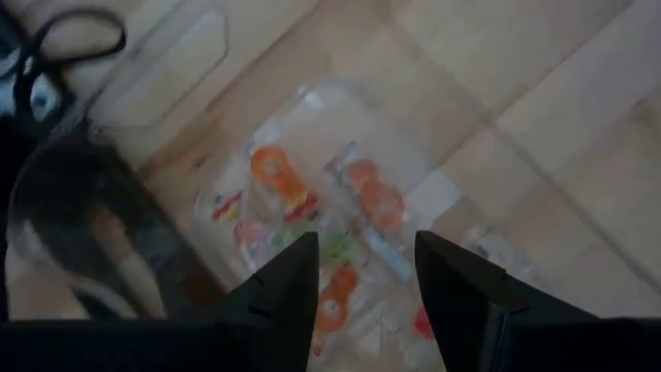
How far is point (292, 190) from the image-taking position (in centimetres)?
22.4

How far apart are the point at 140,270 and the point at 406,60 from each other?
0.229 metres

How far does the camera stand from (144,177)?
0.241 meters

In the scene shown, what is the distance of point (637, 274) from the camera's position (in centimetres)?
19.5

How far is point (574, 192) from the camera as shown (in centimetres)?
20.1

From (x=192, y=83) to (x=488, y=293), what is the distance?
238mm

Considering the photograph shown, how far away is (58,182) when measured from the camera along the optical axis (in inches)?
7.85

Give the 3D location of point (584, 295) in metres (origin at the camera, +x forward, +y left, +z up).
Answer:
(0.198, -0.151, -0.063)

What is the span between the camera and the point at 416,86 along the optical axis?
217 millimetres

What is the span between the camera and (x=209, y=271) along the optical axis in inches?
9.01

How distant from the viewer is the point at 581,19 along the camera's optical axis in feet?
0.670

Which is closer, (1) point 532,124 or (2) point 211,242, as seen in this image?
(1) point 532,124

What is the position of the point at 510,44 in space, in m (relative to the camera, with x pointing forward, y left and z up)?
(0.210, -0.112, 0.091)

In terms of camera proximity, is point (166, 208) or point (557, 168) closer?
point (557, 168)

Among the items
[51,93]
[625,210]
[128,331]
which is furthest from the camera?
[51,93]

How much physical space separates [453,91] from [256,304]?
0.196 m

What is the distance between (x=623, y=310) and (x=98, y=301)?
33.0cm

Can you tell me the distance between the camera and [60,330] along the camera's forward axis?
35 mm

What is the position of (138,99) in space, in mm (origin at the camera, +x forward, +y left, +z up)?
(244, 142, 66)

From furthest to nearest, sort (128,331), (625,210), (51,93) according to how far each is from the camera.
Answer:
(51,93), (625,210), (128,331)

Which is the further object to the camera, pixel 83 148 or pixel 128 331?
pixel 83 148

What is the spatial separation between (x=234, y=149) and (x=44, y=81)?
142 millimetres

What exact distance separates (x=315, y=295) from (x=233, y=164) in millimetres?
155
